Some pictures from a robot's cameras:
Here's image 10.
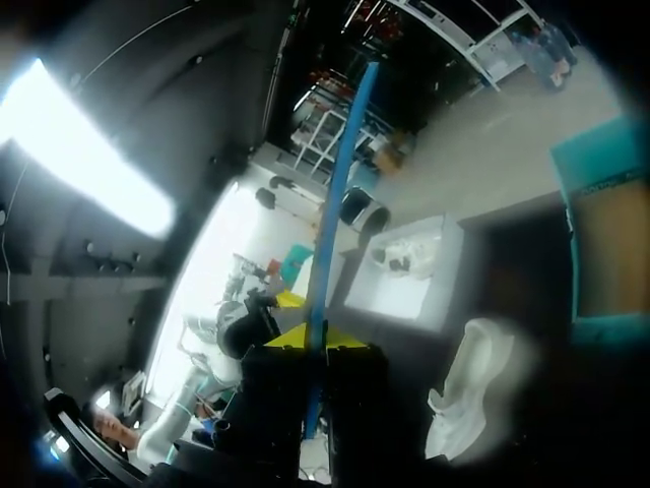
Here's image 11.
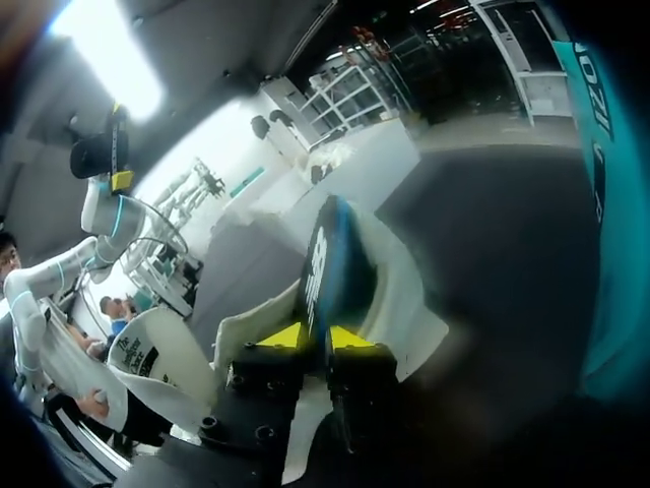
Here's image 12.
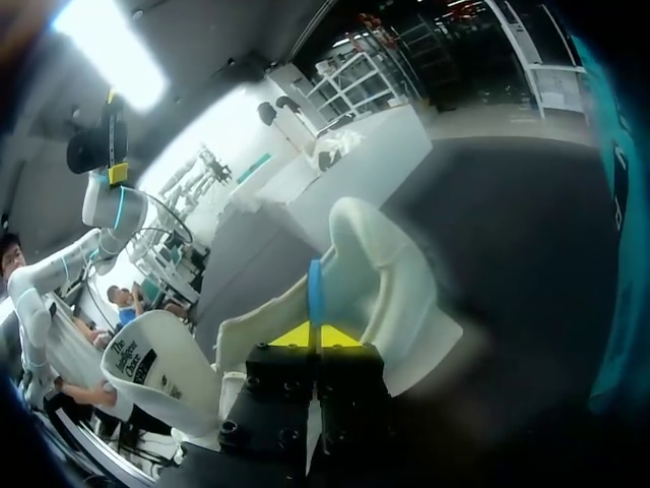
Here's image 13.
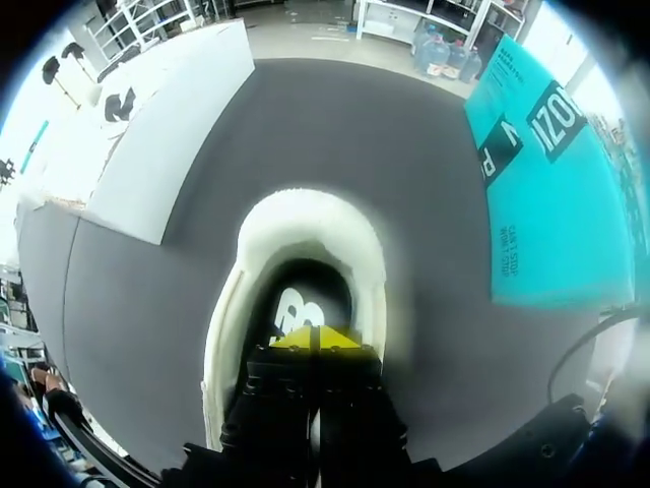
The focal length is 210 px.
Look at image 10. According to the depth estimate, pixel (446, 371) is 1 foot from the camera.
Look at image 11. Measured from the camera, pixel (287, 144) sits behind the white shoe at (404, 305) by 14 feet.
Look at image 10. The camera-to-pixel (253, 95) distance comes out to 11 feet.
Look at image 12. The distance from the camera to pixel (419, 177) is 1 foot.
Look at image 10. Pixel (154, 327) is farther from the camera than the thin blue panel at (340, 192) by 12 feet.
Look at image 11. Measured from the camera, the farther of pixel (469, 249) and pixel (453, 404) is pixel (469, 249).
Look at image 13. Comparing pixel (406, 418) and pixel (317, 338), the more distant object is pixel (406, 418).
